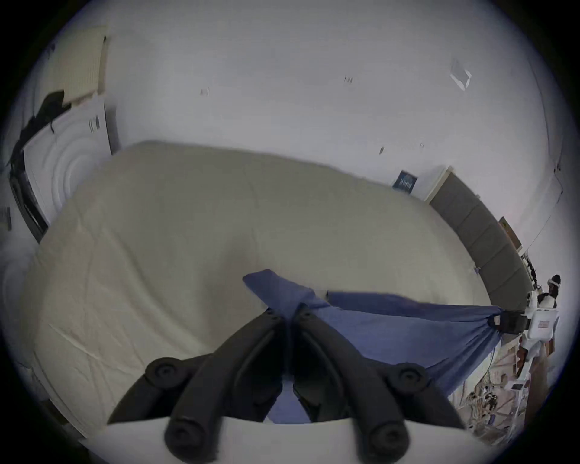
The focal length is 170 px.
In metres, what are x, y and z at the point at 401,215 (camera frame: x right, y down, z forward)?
(0.521, -0.080, 0.696)

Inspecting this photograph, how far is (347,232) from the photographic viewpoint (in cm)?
50.2

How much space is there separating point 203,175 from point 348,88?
745 mm

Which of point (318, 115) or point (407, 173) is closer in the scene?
point (318, 115)

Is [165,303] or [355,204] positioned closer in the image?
[165,303]

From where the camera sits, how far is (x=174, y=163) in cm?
53.2

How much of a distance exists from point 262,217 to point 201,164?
0.366 meters

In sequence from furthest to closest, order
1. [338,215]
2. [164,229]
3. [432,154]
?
[432,154] > [338,215] > [164,229]

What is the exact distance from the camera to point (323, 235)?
1.526ft

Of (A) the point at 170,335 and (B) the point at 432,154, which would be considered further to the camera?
(B) the point at 432,154

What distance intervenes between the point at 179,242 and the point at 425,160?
1354mm

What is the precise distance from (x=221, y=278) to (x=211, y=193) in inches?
10.89

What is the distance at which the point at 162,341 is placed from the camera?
0.195 m

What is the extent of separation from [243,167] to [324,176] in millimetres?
358

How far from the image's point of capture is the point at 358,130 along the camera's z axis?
2.445 ft

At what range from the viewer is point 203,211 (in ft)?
1.338

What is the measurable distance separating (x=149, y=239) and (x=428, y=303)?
75.6cm

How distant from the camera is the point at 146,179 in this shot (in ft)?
1.409

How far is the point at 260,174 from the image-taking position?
2.006ft

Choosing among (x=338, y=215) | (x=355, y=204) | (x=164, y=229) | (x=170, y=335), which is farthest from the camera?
(x=355, y=204)

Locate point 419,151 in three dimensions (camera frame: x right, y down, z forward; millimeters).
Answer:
(816, -516, 802)

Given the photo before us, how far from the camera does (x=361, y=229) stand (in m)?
0.533

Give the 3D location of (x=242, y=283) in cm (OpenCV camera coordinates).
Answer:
(-9.2, 9.8, 31.3)
